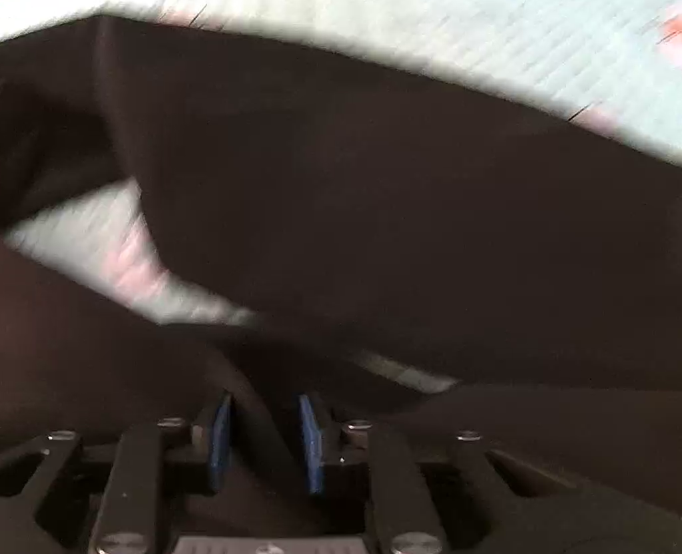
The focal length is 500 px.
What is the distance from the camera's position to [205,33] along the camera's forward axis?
0.316 meters

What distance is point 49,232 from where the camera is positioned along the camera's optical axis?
10.44 inches

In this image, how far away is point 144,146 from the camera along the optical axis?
0.265 m

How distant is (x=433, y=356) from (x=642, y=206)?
0.496ft

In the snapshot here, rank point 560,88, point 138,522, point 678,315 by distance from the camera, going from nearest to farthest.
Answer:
point 138,522 → point 678,315 → point 560,88

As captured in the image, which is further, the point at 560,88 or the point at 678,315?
the point at 560,88

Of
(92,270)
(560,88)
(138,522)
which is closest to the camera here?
(138,522)

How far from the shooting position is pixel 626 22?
399 mm

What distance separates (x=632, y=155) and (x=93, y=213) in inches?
13.07

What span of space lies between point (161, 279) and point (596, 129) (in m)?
0.281

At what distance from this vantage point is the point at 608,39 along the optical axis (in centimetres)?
37.3

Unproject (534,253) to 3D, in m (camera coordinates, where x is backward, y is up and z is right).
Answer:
(-0.228, 0.012, 0.094)

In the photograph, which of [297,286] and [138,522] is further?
[297,286]

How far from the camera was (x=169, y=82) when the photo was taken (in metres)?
0.286

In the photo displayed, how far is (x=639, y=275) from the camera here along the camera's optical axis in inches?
8.37

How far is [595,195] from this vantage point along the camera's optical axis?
0.800 ft

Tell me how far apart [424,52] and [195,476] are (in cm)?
35.1

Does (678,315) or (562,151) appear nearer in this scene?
(678,315)

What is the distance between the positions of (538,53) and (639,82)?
0.089m

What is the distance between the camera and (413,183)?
255mm

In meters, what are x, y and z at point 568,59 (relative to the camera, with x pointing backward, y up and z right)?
(-0.346, 0.175, 0.190)

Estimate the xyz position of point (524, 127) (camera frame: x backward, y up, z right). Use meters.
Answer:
(-0.278, 0.090, 0.114)

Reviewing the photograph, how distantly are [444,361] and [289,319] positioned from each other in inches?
2.79
